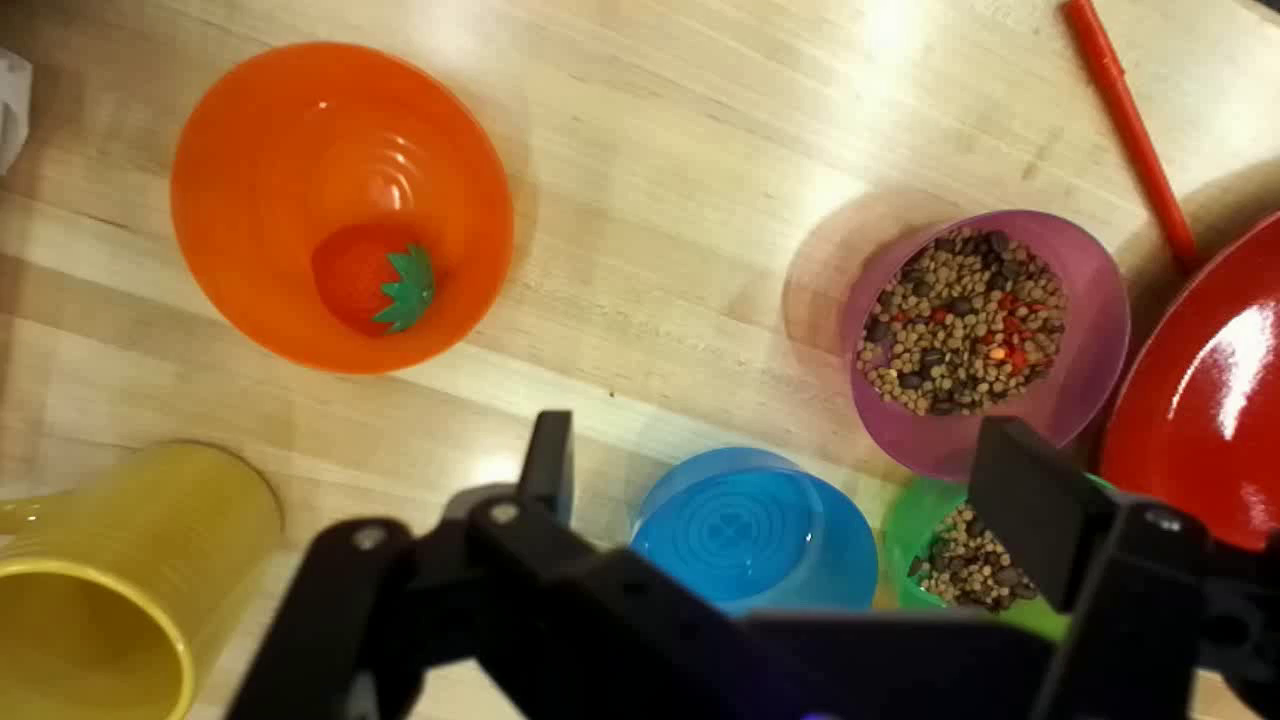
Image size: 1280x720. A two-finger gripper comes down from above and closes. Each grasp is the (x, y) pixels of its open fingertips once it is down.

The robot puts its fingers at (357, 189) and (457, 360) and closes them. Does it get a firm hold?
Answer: Yes

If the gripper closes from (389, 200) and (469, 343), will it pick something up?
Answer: Yes

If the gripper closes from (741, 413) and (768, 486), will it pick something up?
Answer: Yes

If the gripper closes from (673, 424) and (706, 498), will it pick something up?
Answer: Yes

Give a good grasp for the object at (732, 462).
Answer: [[677, 408], [725, 503]]

